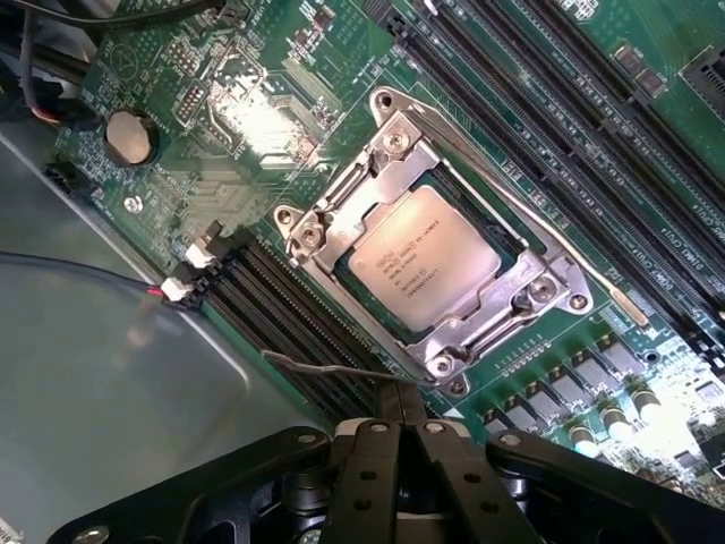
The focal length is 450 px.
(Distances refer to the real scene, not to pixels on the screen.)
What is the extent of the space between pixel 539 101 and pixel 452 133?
1.08 inches

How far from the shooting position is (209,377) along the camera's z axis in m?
0.18

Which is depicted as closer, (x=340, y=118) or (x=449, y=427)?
(x=449, y=427)

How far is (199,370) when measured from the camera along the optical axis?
184 millimetres

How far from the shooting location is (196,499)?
81 millimetres

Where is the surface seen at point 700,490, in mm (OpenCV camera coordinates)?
(128, 80, 167)

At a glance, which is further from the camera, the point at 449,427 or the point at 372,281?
the point at 372,281

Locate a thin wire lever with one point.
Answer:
(329, 367)

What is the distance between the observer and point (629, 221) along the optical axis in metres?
0.14

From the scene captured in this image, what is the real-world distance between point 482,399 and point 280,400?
8.8 cm

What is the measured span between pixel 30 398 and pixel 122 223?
0.291 ft

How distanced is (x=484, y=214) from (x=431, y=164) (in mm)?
25

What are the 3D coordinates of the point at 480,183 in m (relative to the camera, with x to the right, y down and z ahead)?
(0.040, -0.031, 0.148)

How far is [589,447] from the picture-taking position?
16.4 centimetres

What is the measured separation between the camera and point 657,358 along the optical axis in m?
0.15

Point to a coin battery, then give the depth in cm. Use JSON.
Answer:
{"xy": [128, 138], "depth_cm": 17.6}

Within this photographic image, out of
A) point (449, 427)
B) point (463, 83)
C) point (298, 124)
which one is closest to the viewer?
point (449, 427)

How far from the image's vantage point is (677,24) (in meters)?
0.12

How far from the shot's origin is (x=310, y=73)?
0.504 feet

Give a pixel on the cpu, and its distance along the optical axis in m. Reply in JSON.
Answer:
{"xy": [426, 273], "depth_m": 0.158}
